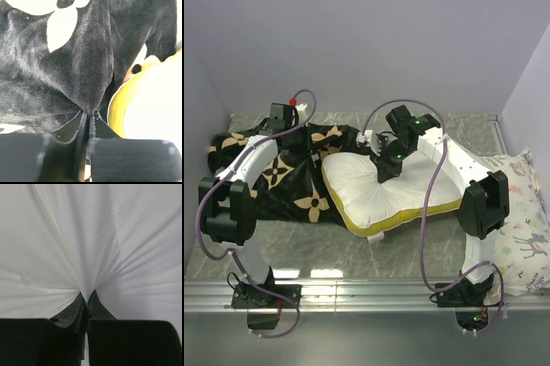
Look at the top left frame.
What's the approach distance from the fingertips to the plush fabric at 51,68? I need it in mm.
Answer: ~73 millimeters.
Please report the left/right offset of the plush fabric at 51,68 from the gripper. I need it in mm.
Answer: 57 millimeters to the left.
